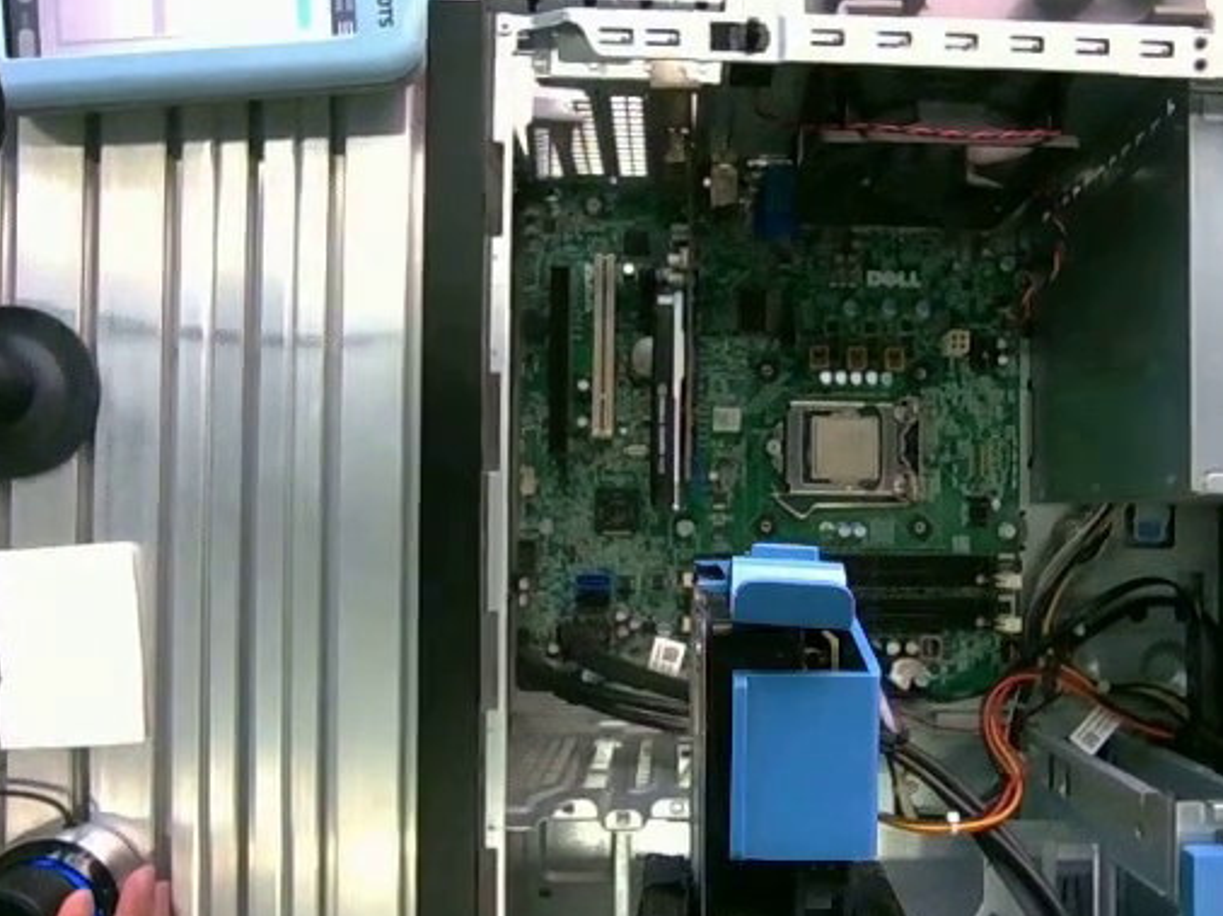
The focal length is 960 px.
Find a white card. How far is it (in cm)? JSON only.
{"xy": [66, 600], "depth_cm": 45.6}
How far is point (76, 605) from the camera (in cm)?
45.7
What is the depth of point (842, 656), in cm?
13.3
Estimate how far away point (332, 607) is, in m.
0.47
